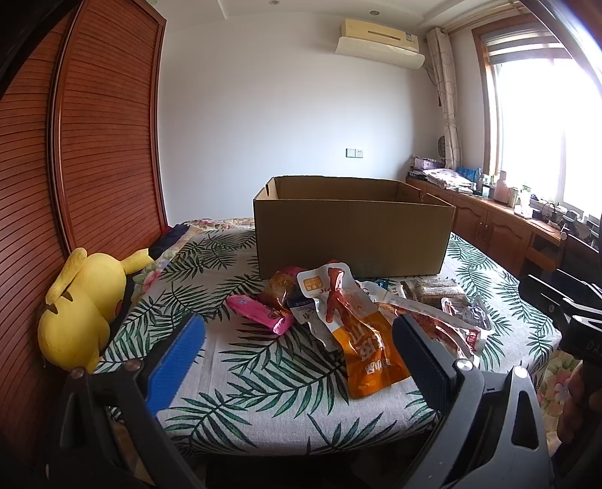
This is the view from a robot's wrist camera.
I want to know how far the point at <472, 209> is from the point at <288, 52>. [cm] ~205.6 centimeters
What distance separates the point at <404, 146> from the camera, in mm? ~2021 millimeters
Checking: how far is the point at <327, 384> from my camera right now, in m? ~0.185 meters
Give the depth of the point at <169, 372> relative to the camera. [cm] ~6.8 centimeters
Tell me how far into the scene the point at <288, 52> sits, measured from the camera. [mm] ~1563 millimeters
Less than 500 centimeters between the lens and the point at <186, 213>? yes
